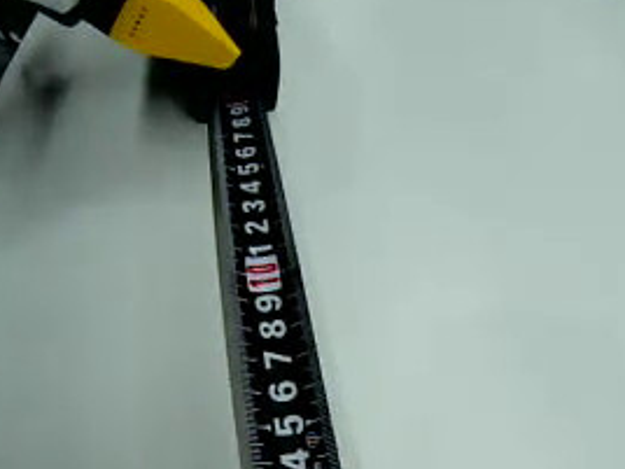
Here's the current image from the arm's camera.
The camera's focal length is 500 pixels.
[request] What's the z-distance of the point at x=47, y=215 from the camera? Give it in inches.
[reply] 7.7
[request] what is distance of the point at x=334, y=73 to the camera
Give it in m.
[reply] 0.240
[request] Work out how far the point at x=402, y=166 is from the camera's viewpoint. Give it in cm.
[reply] 19.9
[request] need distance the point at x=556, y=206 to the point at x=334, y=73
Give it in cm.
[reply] 12.3
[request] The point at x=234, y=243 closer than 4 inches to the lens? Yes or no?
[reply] No.
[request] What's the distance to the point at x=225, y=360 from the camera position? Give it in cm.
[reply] 15.1
